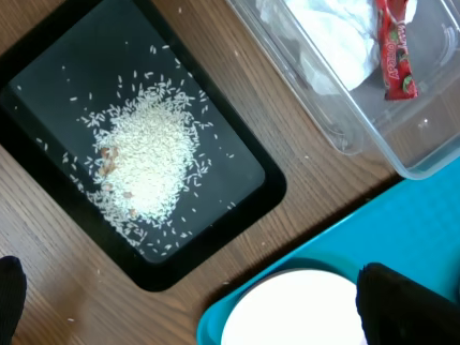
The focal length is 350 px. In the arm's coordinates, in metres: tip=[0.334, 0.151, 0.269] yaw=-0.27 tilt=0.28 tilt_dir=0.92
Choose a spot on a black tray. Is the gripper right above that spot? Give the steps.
Black tray: at (88, 45)
Going straight down, the gripper lands at: (164, 135)
Error right in the picture ~ -0.073 m
Error up in the picture ~ 0.089 m
Picture right, in the arm's axes = (cos(yaw), sin(yaw)) = (cos(-0.27), sin(-0.27)) = (0.964, -0.267)
Picture up, in the arm's axes = (-sin(yaw), cos(yaw)) = (0.267, 0.964)
Move = error right * picture right + error up * picture up = -0.073 * (0.964, -0.267) + 0.089 * (0.267, 0.964) = (-0.047, 0.105) m
Target = tip + move = (0.334, 0.151) + (-0.047, 0.105) = (0.287, 0.256) m
Distance to move = sqrt((-0.047)**2 + 0.105**2) = 0.115 m
Lined up (within 0.02 m)? 0.115 >= 0.02, so no
